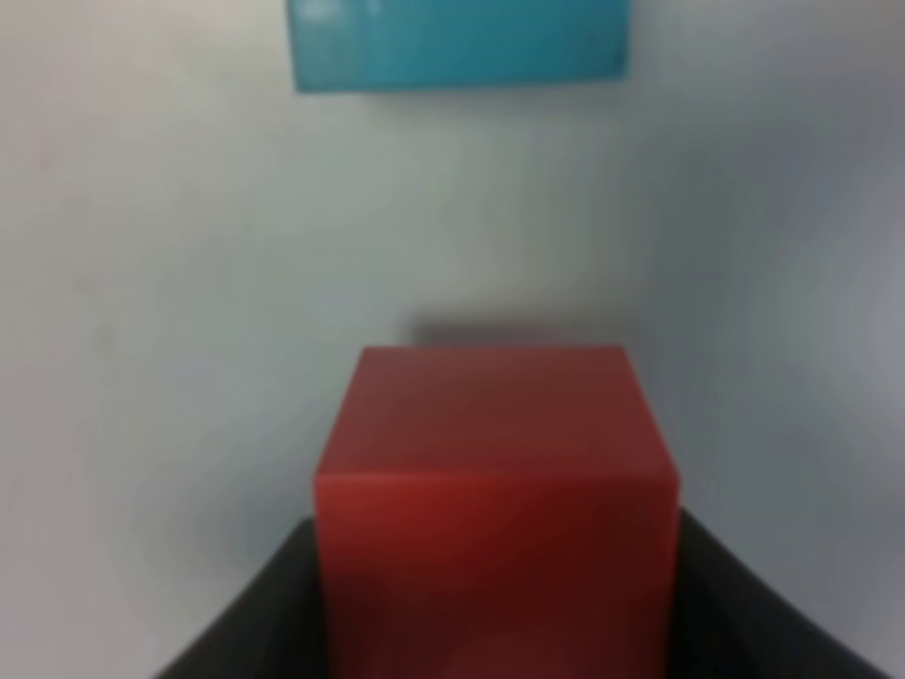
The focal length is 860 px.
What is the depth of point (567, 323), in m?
0.163
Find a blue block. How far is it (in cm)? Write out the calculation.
Pixel: (461, 41)
Edge pixels: (290, 46), (628, 46)
Size in the image = 628 - 290 = 338 px
Actual size: about 4.2 cm
Distance from the camera = focal length * actual size / size in the image = 860 * 4.2 / 338 = 10.7 cm
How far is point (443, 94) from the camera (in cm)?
14.7
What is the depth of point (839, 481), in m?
0.179
